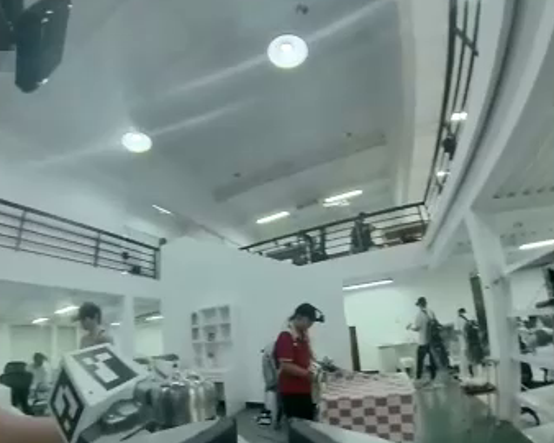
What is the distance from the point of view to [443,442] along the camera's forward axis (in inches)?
61.05

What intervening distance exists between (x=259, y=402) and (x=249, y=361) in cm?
75.0

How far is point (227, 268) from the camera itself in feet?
15.128

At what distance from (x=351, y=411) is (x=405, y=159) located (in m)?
5.817

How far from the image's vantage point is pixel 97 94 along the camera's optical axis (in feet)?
12.612

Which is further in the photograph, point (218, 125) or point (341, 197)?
point (341, 197)

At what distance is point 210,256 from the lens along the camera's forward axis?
4.867 meters

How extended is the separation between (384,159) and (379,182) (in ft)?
3.479

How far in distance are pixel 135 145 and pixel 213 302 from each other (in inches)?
134.74

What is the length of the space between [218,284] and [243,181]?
3583 millimetres

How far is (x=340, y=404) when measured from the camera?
1.436m

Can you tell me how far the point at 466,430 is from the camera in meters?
1.627

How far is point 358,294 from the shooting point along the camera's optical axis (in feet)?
18.622

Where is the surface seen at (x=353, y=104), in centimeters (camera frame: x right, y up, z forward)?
(156.5, 250.1, 521.1)

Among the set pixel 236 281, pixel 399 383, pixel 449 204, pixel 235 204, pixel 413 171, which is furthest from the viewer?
pixel 235 204

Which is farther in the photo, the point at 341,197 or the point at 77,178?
the point at 341,197

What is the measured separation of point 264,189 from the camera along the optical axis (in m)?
7.726

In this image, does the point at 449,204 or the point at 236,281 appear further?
the point at 236,281

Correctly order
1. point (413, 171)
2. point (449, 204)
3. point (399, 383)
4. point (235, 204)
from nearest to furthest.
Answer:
point (399, 383) → point (449, 204) → point (413, 171) → point (235, 204)

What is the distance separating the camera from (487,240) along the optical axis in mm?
2309

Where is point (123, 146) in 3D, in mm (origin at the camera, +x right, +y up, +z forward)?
(-3221, 1773, 4994)

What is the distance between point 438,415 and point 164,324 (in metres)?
5.177

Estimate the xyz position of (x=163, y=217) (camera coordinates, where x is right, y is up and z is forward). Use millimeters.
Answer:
(-3359, 242, 7115)
